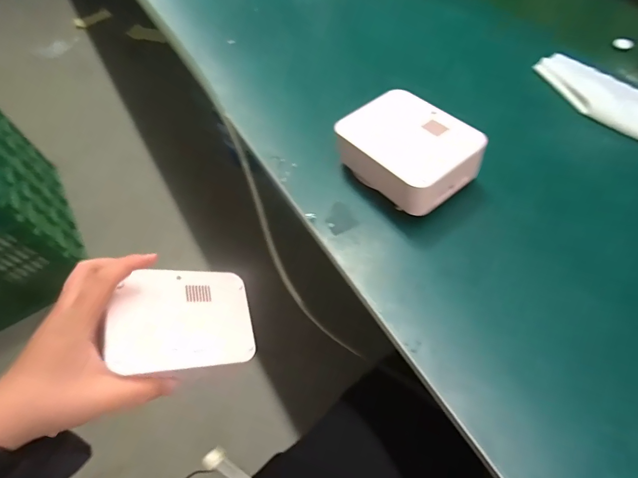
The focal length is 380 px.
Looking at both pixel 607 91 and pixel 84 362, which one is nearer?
pixel 84 362

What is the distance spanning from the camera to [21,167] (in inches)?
46.66

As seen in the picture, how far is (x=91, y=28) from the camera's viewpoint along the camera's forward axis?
203.7 cm

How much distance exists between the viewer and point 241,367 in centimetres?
103.3

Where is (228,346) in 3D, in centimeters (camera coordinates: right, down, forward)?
(-8.5, 10.3, 37.5)

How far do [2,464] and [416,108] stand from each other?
452 mm

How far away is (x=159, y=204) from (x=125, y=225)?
0.475 feet

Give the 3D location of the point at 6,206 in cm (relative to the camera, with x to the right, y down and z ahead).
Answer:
(-73.7, -7.7, 97.4)

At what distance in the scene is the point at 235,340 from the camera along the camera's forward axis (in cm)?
38.1

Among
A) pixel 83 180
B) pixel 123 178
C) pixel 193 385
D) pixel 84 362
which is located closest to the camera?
pixel 84 362

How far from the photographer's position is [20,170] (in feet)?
3.85

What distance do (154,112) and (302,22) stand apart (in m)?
1.82

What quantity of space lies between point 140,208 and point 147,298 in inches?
50.95

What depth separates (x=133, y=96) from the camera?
2.18m

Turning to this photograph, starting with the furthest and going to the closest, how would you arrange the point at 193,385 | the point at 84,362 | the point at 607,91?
1. the point at 193,385
2. the point at 607,91
3. the point at 84,362

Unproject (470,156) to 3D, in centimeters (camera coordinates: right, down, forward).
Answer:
(14.1, -7.7, 34.7)

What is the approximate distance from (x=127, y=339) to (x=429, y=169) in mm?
299

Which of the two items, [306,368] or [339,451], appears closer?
[339,451]

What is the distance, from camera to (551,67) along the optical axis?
0.46 m

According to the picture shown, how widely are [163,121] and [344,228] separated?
2152mm

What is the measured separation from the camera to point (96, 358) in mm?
315

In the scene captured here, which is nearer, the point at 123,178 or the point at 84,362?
the point at 84,362

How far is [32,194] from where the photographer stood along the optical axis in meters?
1.16
